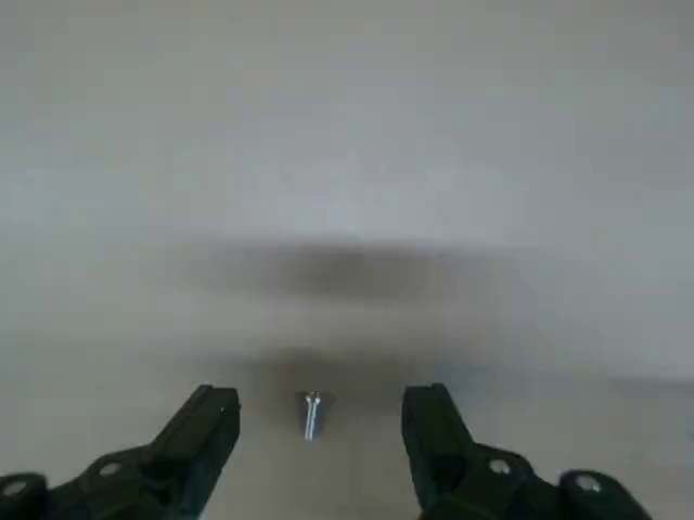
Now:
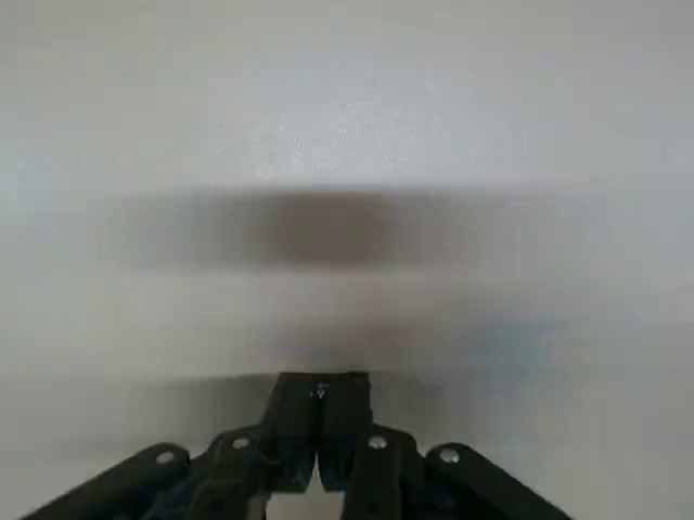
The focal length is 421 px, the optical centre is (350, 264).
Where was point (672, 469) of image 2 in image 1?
[555, 473]
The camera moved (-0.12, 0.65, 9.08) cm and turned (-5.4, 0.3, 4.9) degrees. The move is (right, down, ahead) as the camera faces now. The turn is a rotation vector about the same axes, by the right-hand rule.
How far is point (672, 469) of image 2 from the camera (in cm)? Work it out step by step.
In image 1: (555, 473)
Lens distortion: small
Corrected for the turn = (555, 473) rotated by (5.4, -0.3, -4.9) degrees = (559, 408)
Parallax in x = 559 - 672 = -113 px
Pixels from centre = 559 - 350 = 209 px
Depth = (focal length * move right - pixels from centre * move ahead) / parallax = (421 * (-0.12) - 209 * 9.08) / (-113) = (-50.52 - 1897.72) / (-113) = -1948.24 / (-113) = 17.2 cm
